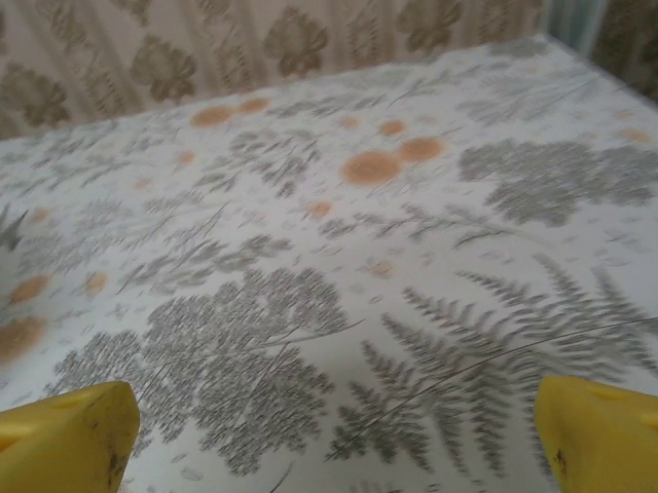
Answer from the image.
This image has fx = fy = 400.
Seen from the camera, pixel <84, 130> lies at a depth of 39.7 cm.
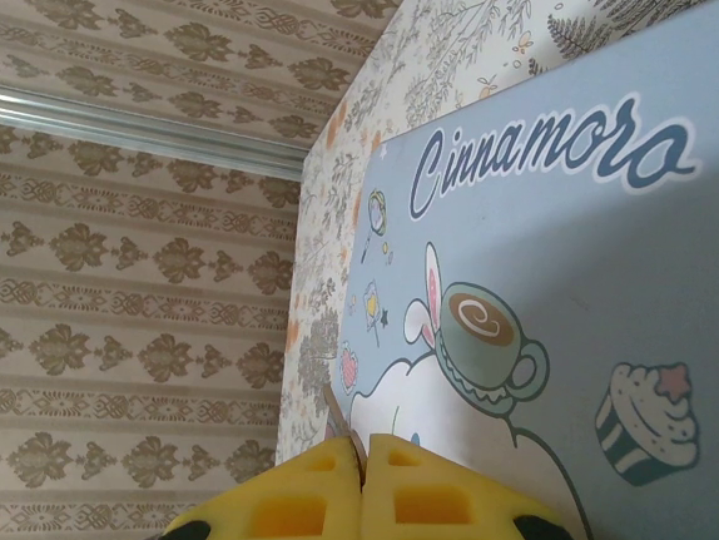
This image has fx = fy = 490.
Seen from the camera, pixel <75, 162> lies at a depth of 69.2 cm.
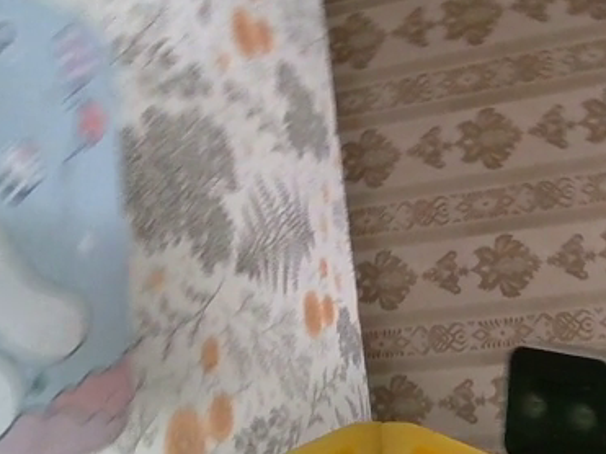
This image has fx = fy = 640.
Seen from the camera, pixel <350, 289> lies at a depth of 66.0 cm.
